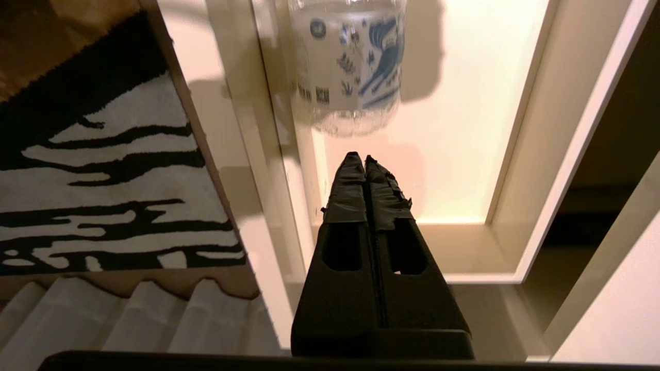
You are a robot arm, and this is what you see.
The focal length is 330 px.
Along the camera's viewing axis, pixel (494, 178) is 32.7 cm out.
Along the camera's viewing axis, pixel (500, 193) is 32.9 cm out.
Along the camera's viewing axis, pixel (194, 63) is 13.8 cm out.
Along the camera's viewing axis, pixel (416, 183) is 33.4 cm out.
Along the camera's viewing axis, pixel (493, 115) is 28.5 cm out.
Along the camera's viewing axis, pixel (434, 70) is 26.1 cm out.
